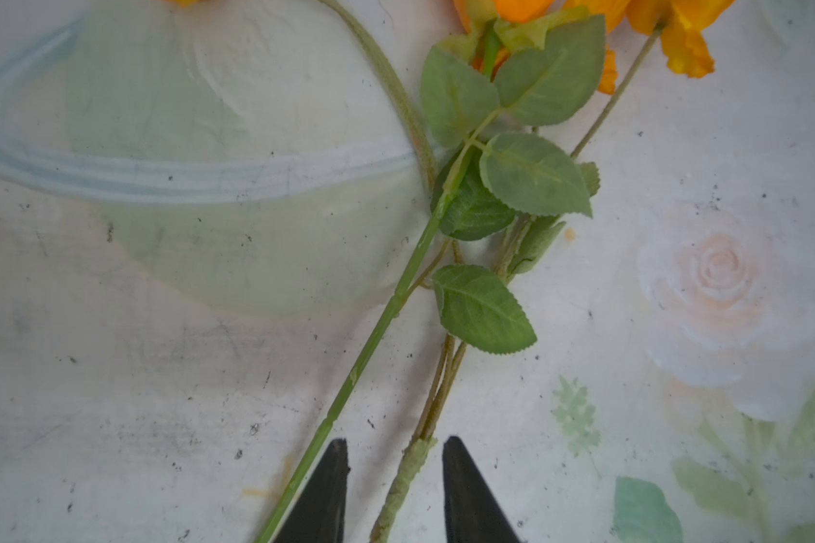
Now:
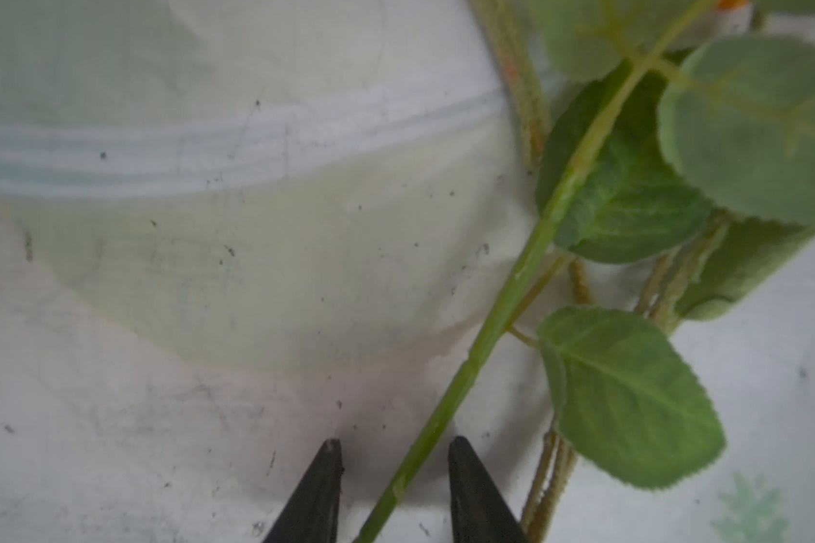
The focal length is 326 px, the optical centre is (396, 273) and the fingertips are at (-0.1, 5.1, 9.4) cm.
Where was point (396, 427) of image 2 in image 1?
[352, 351]
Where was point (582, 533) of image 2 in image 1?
[473, 422]
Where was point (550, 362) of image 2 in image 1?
[438, 292]
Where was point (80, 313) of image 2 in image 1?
[140, 277]
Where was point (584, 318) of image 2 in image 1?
[457, 269]
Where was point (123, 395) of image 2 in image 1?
[165, 333]
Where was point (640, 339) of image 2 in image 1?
[485, 278]
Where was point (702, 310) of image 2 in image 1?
[520, 268]
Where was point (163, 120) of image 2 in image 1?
[212, 159]
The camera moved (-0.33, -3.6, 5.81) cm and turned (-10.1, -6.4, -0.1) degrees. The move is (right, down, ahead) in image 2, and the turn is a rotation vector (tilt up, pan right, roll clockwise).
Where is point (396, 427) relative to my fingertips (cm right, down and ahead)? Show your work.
In image 1: (352, 351)
Lens distortion: small
With the camera's turn undone = (352, 351) rotated by (10.1, 6.4, 0.1) degrees = (389, 292)
Parallax in y = 292 - 427 = -135 px
Pixels from centre = 292 - 273 = 19 px
Depth = (focal length · move down - pixels from centre · move ahead) / parallax = (326 · (-3.6) - 19 · 5.81) / (-135) = (-1173.6 - 110.39) / (-135) = -1283.99 / (-135) = 9.5 cm
Right of the camera ≈ 0.0 cm
Down from the camera ≈ 4.2 cm
Offset = (right, down, depth) - fingertips = (0.0, 4.2, 9.5) - (-0.1, 5.1, 9.4) = (0.1, -0.9, 0.1) cm
Between the fingers? yes
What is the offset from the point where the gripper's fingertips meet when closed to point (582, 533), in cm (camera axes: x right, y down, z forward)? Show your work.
In image 1: (473, 422)
Lens distortion: small
With the camera's turn undone = (473, 422) rotated by (10.1, 6.4, 0.1) degrees = (506, 361)
Parallax in y = 361 - 533 = -172 px
Pixels from centre = 361 - 273 = 88 px
Depth = (focal length · move down - pixels from centre · move ahead) / parallax = (326 · (-3.6) - 88 · 5.81) / (-172) = (-1173.6 - 511.28) / (-172) = -1684.88 / (-172) = 9.8 cm
Right of the camera ≈ 5.6 cm
Down from the camera ≈ 7.3 cm
Offset = (right, down, depth) - fingertips = (5.6, 7.3, 9.8) - (-0.1, 5.1, 9.4) = (5.7, 2.2, 0.4) cm
Between the fingers? no
